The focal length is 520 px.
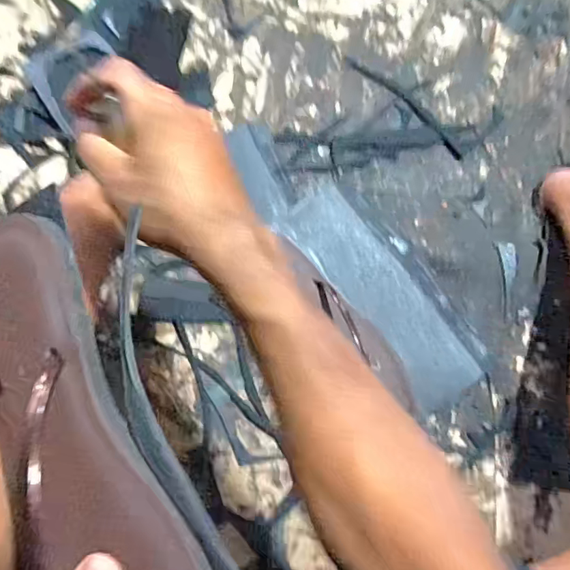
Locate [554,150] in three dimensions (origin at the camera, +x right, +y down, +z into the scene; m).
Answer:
(0.324, -0.162, 0.644)

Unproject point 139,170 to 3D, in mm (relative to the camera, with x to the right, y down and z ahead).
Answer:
(-81, -64, 284)

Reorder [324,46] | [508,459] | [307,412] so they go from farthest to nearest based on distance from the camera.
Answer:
1. [324,46]
2. [508,459]
3. [307,412]

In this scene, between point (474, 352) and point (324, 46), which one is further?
point (324, 46)

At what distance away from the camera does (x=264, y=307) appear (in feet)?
0.897

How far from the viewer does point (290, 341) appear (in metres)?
0.270

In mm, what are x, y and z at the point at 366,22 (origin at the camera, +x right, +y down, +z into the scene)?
(102, -332, 666)

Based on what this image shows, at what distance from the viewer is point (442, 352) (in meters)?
0.590

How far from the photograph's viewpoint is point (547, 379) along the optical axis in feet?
1.966

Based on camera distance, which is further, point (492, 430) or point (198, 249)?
point (492, 430)

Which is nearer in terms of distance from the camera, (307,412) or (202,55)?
(307,412)

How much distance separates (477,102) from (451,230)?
0.166m

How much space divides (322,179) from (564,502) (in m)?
0.448

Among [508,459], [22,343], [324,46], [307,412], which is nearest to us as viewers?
[22,343]

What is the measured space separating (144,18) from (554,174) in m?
0.517

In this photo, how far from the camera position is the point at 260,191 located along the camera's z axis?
23.53 inches

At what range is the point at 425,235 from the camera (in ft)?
2.032

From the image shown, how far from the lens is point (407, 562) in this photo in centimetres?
25.0

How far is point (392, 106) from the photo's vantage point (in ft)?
2.127

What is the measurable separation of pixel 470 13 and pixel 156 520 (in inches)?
27.73

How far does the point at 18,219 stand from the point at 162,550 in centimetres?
17.2

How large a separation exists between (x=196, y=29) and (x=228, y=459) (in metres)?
0.519

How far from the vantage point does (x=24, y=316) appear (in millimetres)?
236
